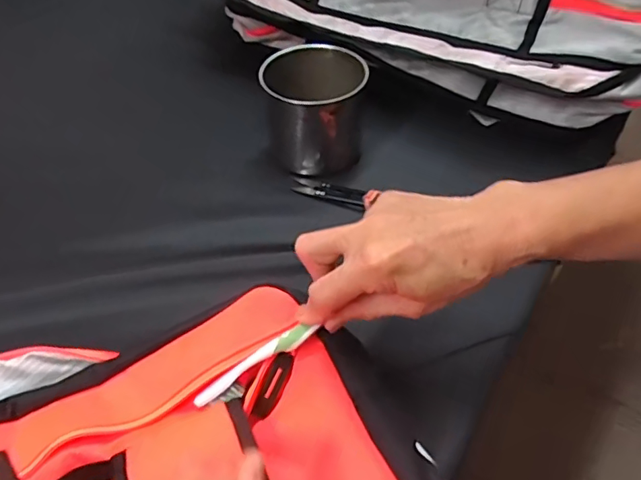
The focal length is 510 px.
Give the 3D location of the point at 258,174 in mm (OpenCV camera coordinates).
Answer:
(-65, -69, 537)

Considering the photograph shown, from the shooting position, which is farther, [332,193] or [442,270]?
[332,193]

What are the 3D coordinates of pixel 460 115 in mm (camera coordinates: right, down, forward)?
(160, -142, 585)

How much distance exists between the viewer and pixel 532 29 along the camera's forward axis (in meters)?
0.517

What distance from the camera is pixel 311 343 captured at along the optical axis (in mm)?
353

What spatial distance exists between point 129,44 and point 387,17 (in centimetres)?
33.6

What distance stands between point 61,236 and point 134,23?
33.2cm

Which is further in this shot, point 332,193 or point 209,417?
point 332,193

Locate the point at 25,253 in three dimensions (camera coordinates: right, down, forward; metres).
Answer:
(-0.287, 0.013, 0.498)

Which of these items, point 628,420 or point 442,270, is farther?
point 628,420

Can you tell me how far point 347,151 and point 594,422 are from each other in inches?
36.21

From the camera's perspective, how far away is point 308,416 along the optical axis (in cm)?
33.0

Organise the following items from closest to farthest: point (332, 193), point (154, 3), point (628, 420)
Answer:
point (332, 193), point (154, 3), point (628, 420)

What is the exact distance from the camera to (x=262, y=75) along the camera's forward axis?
487 millimetres

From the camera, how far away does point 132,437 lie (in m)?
0.328

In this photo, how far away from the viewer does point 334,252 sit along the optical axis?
1.029 ft

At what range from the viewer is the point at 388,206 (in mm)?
318

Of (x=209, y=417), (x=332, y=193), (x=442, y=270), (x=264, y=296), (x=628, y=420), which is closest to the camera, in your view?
(x=442, y=270)

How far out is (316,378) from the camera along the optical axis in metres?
0.340

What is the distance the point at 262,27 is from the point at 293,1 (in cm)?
7.0

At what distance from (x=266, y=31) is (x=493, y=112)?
305 millimetres

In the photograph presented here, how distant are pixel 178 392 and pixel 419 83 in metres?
0.420

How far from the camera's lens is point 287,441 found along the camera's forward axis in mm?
326
